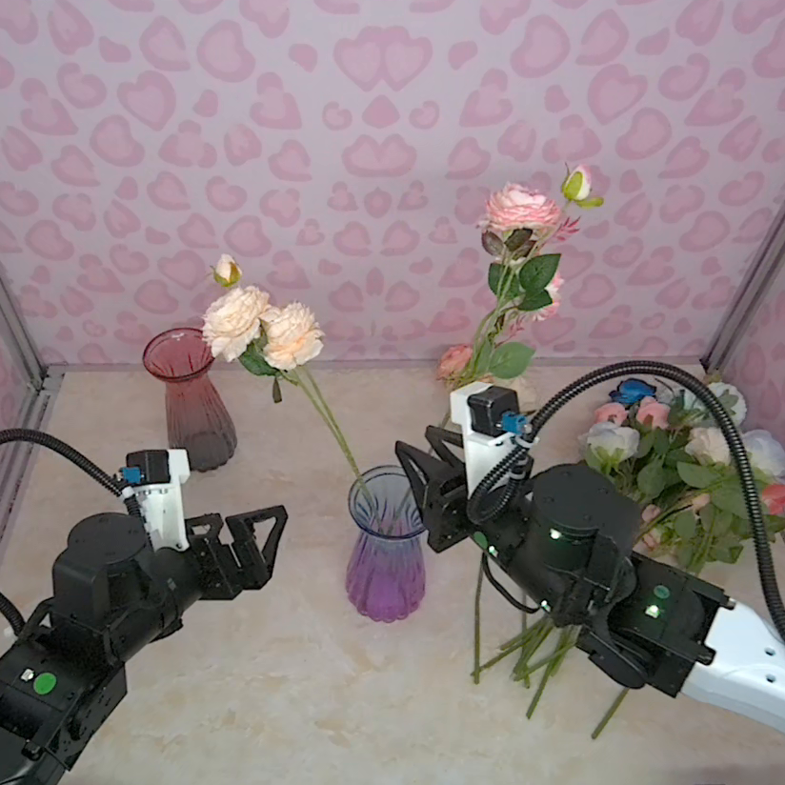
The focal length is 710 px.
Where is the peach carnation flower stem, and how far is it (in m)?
(273, 342), 0.705 m
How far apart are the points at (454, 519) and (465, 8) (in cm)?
63.3
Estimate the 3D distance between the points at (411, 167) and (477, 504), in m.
0.620
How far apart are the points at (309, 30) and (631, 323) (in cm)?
70.2
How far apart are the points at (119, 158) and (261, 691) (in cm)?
73.3
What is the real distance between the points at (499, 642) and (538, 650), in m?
0.049
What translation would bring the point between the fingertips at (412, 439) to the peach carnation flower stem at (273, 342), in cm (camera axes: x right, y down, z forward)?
-13.4, -9.5, 3.7
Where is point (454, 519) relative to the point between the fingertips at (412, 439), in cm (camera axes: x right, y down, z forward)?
2.6, 6.4, -8.1
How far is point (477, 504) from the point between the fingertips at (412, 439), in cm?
13.9
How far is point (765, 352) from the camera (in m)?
1.145
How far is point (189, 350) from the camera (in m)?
0.987
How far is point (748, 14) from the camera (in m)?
0.847
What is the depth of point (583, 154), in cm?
98.1
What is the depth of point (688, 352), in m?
1.260
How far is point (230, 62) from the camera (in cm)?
89.1
